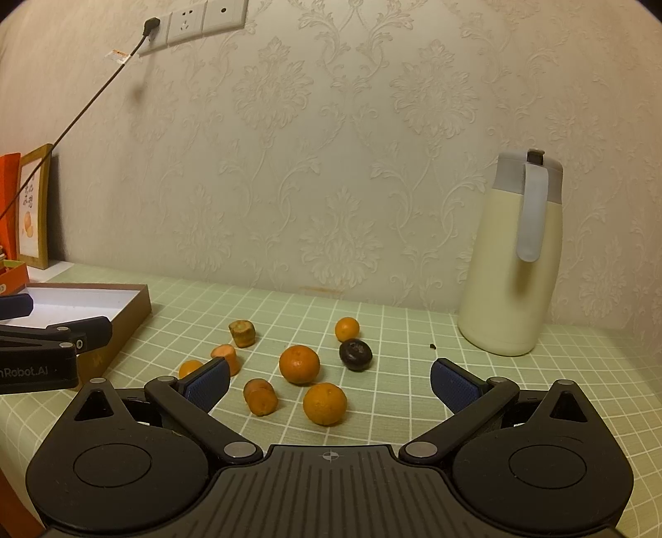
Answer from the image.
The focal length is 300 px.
**Question:** Depth of the spot at (552,201) from the viewer? No need to be exact. Say it as you would aloud.
**Answer:** Twelve inches.

**Question:** depth check: the spot at (525,361) vs the spot at (376,219), which is farther
**Answer:** The spot at (376,219).

**Question:** does the spot at (549,109) sit further than 8.7 inches away from the lens
True or false?
**Answer:** True.

**Question:** Is distance camera to the spot at (533,80) smaller than 30 inches? True or false?
**Answer:** True.

**Question:** Would you say the spot at (308,127) sits under 9.1 inches away from the camera? True or false?
**Answer:** False.

**Question:** How far is the spot at (391,372) from where the picture was taken? No need to be exact. Say it as you would aloud.
**Answer:** Fourteen inches.

